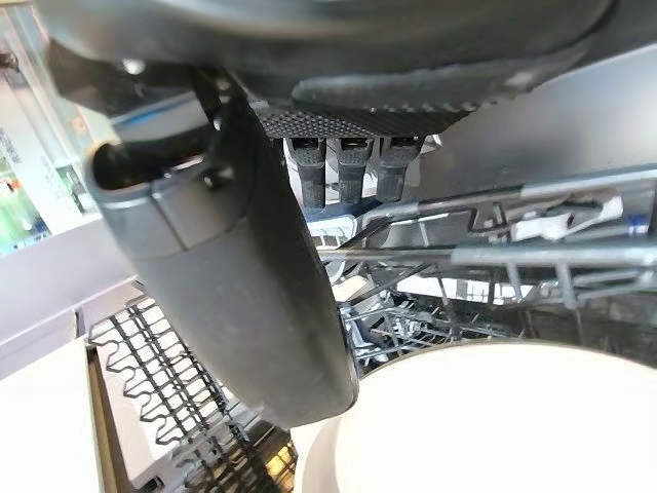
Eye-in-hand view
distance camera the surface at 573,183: The estimated depth of the surface at 573,183 from the camera is 15.2 centimetres.
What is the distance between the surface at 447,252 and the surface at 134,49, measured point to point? Taking depth into account, the surface at 447,252 and the surface at 134,49 are 13.7 centimetres apart.
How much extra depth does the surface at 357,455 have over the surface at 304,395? The depth of the surface at 357,455 minus the depth of the surface at 304,395 comes out to 9.9 centimetres.
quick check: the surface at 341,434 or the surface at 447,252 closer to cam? Depth-wise, of the surface at 341,434 and the surface at 447,252, the nearer is the surface at 447,252.
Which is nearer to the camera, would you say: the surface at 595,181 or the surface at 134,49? Of the surface at 134,49 and the surface at 595,181, the one nearer the lens is the surface at 134,49.
